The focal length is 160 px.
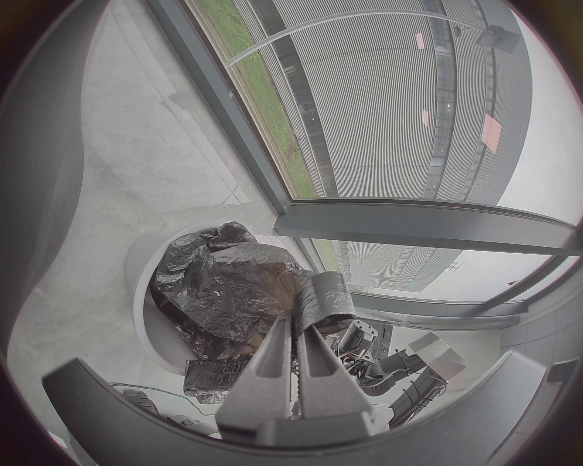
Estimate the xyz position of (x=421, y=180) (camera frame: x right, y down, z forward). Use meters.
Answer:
(0.451, -0.183, 0.429)

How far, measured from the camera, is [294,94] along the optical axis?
350 millimetres

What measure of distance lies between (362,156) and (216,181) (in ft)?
1.50

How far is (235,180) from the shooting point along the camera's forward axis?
1.584ft

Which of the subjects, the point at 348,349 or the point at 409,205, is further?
the point at 409,205

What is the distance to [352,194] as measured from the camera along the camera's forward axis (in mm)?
594

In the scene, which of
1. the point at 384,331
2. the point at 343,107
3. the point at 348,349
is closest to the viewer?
the point at 348,349

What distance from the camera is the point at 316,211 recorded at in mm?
665

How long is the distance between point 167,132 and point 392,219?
0.73m

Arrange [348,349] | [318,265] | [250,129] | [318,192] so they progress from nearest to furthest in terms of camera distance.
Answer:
1. [348,349]
2. [250,129]
3. [318,192]
4. [318,265]

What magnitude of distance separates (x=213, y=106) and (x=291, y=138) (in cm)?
26.4

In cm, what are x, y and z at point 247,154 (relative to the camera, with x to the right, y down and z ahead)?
(-14.5, -26.2, 48.1)

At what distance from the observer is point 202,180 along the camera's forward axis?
14.91 inches

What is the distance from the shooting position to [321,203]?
68.2cm

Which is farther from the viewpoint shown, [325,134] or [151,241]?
[325,134]

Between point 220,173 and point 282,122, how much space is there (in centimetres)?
25.6

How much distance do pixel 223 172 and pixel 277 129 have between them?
0.23m

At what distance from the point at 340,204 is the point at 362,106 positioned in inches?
15.13

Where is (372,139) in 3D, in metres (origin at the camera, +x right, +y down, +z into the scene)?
(0.241, -0.279, 0.390)

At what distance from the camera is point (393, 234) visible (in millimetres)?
490

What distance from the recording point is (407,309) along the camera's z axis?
1.49 m

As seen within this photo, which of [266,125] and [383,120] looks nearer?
[383,120]

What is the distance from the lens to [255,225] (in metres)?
0.59
